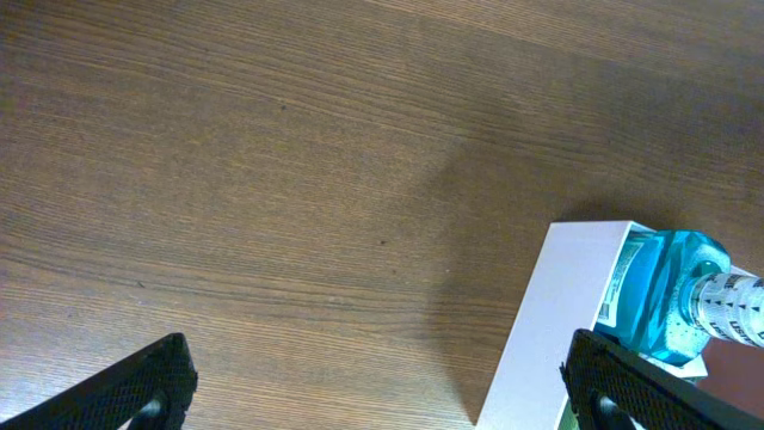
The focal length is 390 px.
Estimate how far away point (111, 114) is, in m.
0.30
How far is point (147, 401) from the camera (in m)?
0.08
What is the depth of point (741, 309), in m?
0.17
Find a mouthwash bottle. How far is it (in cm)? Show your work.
Position in the image: (677, 302)
Edges: (668, 363), (713, 240)
Size in the image = √((713 - 668)² + (363 - 240)²) = 131 px
Physical size ≈ 7.4 cm
Depth = focal length · physical size / size in the image = 390 · 7.4 / 131 = 22.0 cm
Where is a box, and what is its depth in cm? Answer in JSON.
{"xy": [527, 399], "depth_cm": 28.4}
